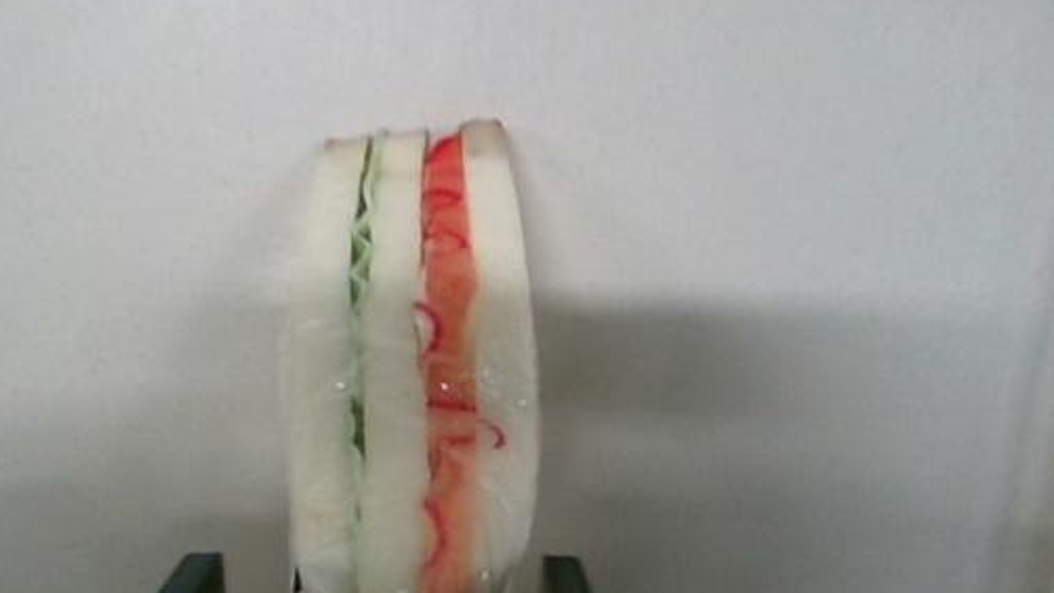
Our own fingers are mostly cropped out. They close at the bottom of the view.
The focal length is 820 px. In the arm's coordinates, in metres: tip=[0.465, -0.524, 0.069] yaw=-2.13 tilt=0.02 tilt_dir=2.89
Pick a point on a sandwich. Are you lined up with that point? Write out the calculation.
Sandwich: pixel (415, 484)
Going straight down, the gripper lands at: (387, 587)
Error right in the image ≈ 0.007 m
Error up in the image ≈ 0.027 m
Image right, in the arm's axes = (cos(yaw), sin(yaw)) = (cos(-2.13), sin(-2.13)) = (-0.531, -0.848)
Image up, in the arm's axes = (-sin(yaw), cos(yaw)) = (0.848, -0.531)
Move = error right × image right + error up × image up = 0.007 × (-0.531, -0.848) + 0.027 × (0.848, -0.531) = (0.019, -0.020) m
Goal = tip + move = (0.465, -0.524) + (0.019, -0.020) = (0.484, -0.544) m
Length of the move = √(0.019² + (-0.020)²) = 0.028 m
Lined up (within 0.02 m)? 0.028 ≥ 0.02, so no
